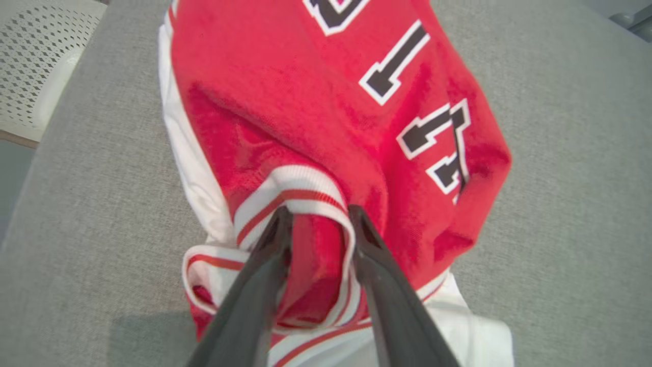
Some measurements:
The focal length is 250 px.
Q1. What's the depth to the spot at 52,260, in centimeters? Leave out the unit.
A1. 12.3

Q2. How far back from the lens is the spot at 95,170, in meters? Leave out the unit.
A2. 0.133

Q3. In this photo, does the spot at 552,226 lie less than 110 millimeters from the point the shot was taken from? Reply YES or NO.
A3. NO.

